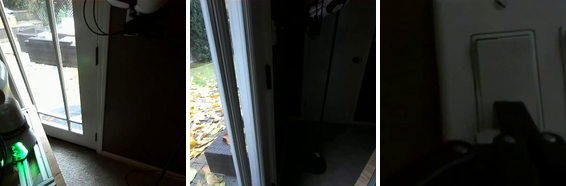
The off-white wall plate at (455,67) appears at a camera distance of 17 centimetres.
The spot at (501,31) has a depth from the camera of 17 centimetres.
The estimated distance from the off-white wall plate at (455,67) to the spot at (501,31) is 3 centimetres.
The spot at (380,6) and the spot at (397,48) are 2 centimetres apart.
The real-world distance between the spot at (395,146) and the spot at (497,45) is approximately 7 centimetres.
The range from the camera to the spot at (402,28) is 17 centimetres.
